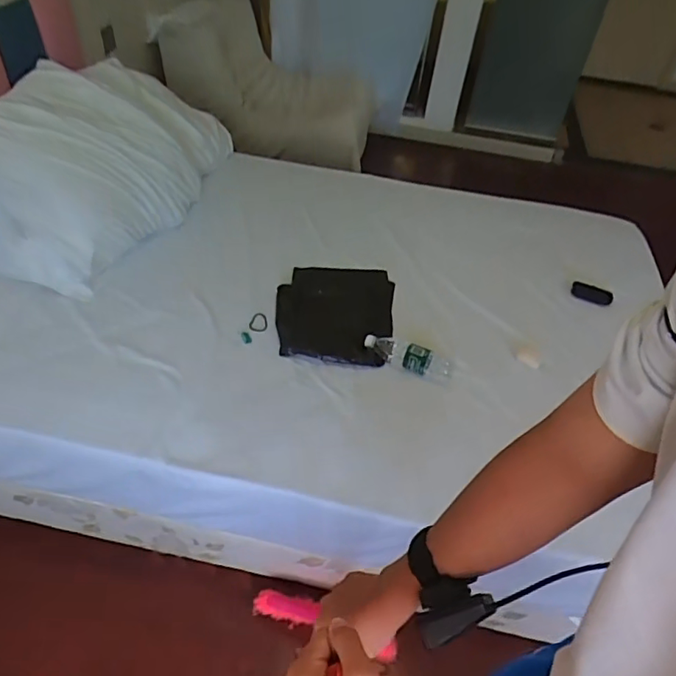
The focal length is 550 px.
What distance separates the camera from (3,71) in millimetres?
1620

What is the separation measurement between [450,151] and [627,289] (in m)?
1.039

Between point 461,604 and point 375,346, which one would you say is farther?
point 375,346

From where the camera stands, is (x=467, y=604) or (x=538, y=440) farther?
(x=467, y=604)

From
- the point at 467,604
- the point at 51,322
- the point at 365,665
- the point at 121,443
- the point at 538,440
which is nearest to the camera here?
the point at 365,665

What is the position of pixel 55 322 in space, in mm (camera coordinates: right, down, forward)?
(-677, -36, 1320)

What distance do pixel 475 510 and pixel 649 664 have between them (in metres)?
0.190

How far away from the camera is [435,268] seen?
1.629 metres

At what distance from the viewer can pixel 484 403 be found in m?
1.361

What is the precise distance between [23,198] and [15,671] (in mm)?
1059

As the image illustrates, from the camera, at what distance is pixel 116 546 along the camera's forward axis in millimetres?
1418

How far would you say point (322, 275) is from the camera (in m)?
1.488

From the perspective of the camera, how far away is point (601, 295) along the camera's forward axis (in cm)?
153.7

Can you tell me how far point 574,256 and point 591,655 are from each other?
157.9 centimetres

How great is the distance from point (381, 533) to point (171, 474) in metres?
0.447

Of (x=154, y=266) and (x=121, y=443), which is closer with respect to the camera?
(x=121, y=443)

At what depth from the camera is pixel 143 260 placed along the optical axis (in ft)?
4.723

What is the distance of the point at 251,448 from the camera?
1.268m

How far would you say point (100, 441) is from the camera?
1176 millimetres

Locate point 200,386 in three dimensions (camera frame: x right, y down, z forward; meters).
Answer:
(-0.320, 0.114, 1.281)

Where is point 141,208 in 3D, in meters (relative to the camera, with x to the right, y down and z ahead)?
(-0.513, -0.338, 1.439)

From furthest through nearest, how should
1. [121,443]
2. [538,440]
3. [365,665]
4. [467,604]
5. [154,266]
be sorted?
[154,266], [121,443], [467,604], [538,440], [365,665]

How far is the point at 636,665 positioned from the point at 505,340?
1453mm
